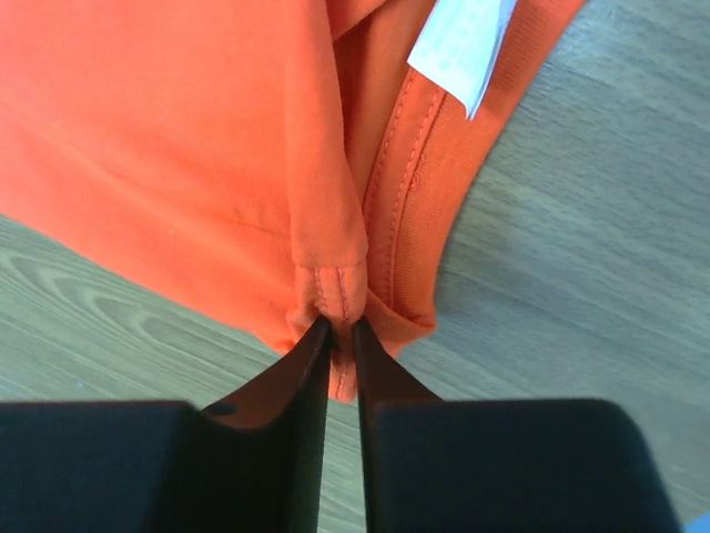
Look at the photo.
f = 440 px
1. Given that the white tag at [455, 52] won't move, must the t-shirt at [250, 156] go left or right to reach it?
right
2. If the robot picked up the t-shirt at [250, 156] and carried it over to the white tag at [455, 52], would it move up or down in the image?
up
